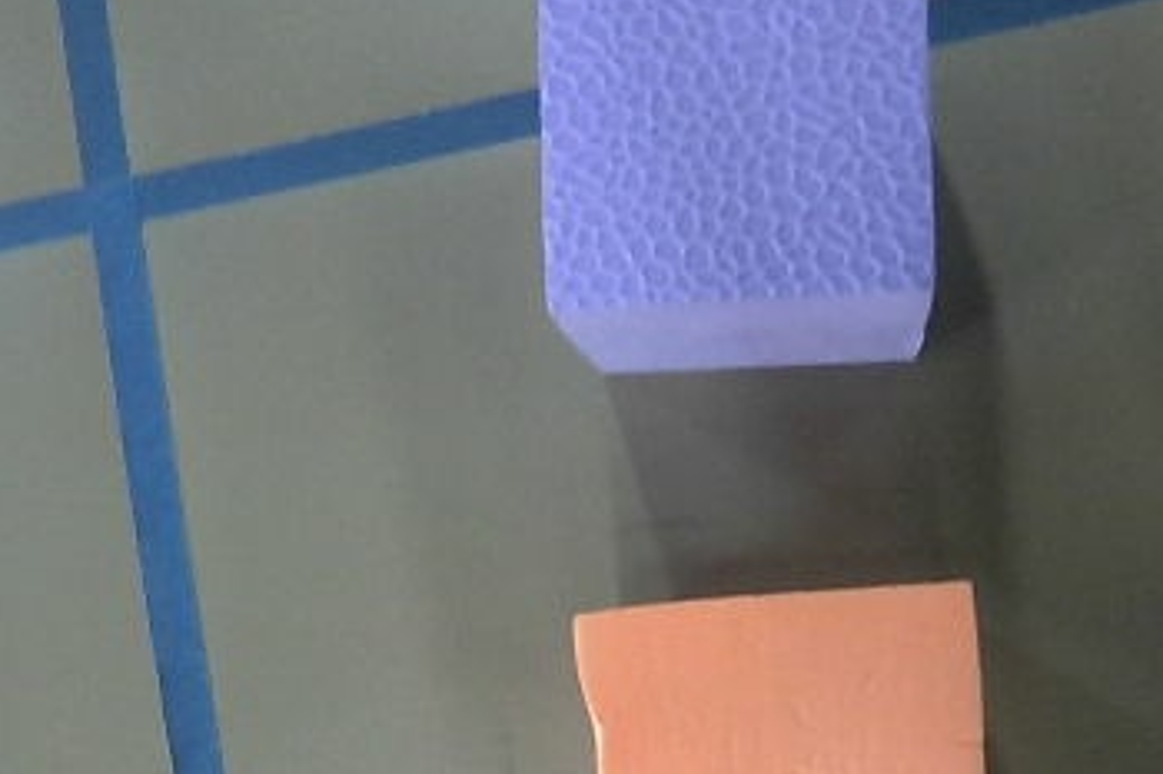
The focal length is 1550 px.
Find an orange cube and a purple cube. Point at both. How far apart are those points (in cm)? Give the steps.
Orange cube: pixel (789, 739), depth ≈ 22.2 cm
Purple cube: pixel (739, 141), depth ≈ 23.5 cm
Difference across the image ≈ 8.9 cm
Depth difference = 23.5 − 22.2 = 1.3 cm
Distance = √(difference across the image² + depth difference²) = √(8.9² + 1.3²) = 9.0 cm
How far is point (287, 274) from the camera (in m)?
0.305
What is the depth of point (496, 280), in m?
0.301
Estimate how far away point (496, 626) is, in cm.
29.3
